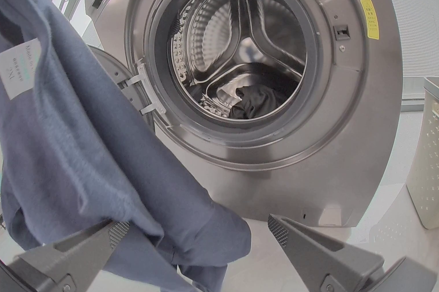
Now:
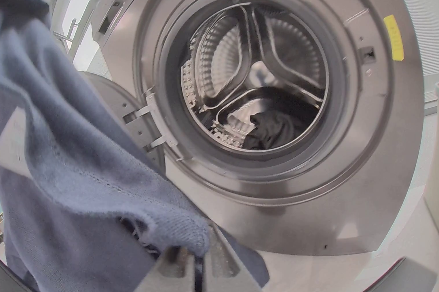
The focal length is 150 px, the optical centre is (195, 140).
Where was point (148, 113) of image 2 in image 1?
[139, 82]
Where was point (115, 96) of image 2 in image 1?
[108, 65]
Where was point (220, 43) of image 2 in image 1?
[211, 18]
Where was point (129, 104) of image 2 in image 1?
[121, 73]
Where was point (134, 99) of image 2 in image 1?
[126, 69]
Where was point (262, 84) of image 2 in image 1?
[251, 60]
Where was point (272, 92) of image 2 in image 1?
[261, 68]
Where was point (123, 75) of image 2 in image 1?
[115, 47]
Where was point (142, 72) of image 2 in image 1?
[134, 44]
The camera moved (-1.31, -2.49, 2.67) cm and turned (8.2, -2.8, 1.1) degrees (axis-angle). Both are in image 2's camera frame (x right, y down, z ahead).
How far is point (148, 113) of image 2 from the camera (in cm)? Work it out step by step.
Same point in image 1: (139, 82)
Lens distortion: small
With the camera's turn undone = (139, 82) rotated by (-8.2, 2.8, -1.1) degrees = (149, 107)
Shift in y = 107 - 113 = -6 px, too small to triangulate
Depth ≈ 33.2 cm
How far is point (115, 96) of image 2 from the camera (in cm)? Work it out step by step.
Same point in image 1: (108, 65)
Lens distortion: too large to triangulate
Depth ≈ 28.0 cm
